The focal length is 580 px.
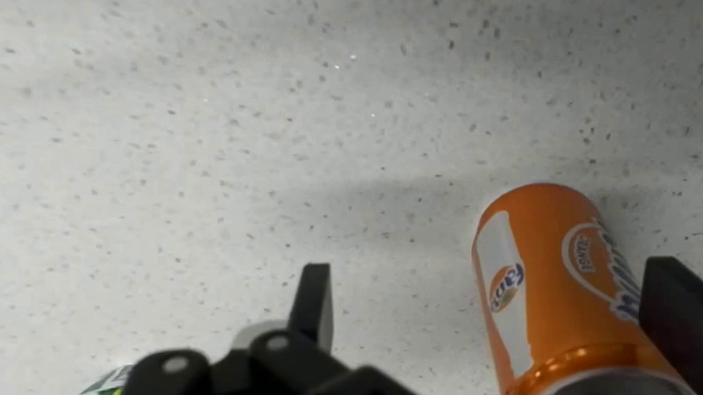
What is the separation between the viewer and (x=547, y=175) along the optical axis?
0.785 feet

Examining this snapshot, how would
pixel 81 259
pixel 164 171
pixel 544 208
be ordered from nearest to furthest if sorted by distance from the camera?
1. pixel 544 208
2. pixel 164 171
3. pixel 81 259

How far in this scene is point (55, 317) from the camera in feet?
0.992

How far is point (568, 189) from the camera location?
0.775ft

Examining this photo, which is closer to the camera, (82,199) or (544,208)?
(544,208)

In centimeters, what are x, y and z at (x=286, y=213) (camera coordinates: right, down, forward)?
(-2.9, 0.7, 25.9)

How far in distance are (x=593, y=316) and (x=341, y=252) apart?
0.411 ft

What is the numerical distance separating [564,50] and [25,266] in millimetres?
263

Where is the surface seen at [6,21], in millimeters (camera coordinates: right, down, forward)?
(-128, -66, 224)

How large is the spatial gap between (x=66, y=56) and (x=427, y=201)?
0.154 m

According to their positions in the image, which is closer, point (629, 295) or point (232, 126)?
point (629, 295)

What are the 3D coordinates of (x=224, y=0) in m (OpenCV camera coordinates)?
(-0.045, -0.071, 0.214)

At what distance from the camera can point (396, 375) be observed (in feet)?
1.007

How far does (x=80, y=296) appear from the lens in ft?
0.962

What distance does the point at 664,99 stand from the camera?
219 mm

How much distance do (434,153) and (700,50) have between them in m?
0.105

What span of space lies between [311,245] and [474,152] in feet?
0.282

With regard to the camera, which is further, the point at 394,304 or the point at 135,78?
the point at 394,304

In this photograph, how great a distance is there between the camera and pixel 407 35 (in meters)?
0.214

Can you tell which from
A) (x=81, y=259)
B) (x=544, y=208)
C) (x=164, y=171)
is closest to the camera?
(x=544, y=208)

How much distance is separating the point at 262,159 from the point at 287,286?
69mm

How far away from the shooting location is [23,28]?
225 mm

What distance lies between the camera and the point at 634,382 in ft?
0.509
